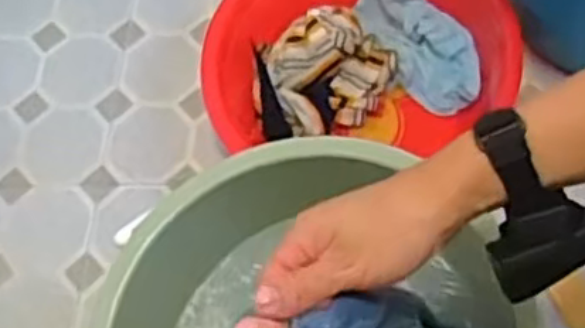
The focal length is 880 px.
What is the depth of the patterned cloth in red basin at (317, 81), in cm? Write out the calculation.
Opposite edges: (255, 73), (396, 73)
Physical size ≈ 16.0 cm
Size in pixels = 396 - 255 = 141 px
Depth = focal length * physical size / size in pixels = 880 * 16.0 / 141 = 99.9 cm
